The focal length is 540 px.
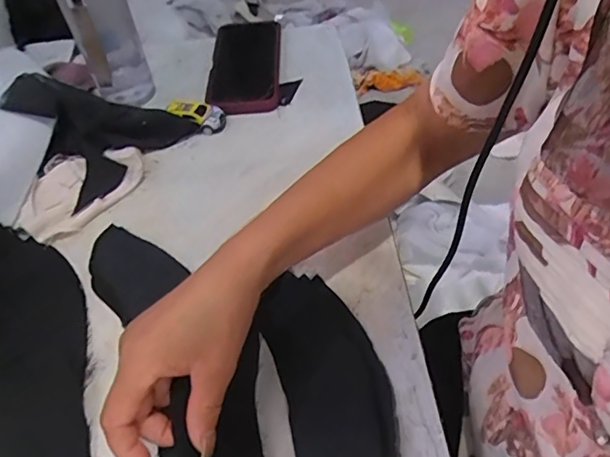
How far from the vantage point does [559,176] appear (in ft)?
0.830

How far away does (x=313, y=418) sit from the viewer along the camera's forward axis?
35.9 centimetres

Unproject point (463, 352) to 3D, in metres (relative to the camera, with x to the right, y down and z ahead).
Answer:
(0.141, 0.110, 0.478)

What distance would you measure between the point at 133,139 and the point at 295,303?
25.0 cm

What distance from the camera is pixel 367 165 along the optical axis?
1.268ft

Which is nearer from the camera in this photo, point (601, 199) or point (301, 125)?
point (601, 199)

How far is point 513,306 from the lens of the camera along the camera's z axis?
320mm

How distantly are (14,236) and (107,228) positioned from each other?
0.083 metres

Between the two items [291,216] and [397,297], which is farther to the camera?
[397,297]

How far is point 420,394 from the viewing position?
0.370 metres

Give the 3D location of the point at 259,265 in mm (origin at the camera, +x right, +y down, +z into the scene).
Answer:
(-28, 23, 327)

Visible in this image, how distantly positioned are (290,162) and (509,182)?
58.2 cm

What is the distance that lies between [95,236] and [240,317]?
0.228 metres

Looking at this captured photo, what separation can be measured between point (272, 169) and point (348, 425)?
26.4 centimetres

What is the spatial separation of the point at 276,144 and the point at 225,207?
9.5cm

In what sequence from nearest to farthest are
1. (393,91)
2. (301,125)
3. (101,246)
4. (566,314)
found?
1. (566,314)
2. (101,246)
3. (301,125)
4. (393,91)

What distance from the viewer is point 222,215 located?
49.2 centimetres

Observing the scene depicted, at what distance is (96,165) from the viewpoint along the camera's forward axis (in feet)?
1.709

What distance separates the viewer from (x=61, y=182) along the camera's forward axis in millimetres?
514

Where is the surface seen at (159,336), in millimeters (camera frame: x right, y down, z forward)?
(-82, 60, 302)

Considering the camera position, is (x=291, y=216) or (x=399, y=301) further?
(x=399, y=301)

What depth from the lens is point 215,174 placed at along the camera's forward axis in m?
0.521

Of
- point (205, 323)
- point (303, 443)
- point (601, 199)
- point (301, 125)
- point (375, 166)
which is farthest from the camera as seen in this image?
point (301, 125)
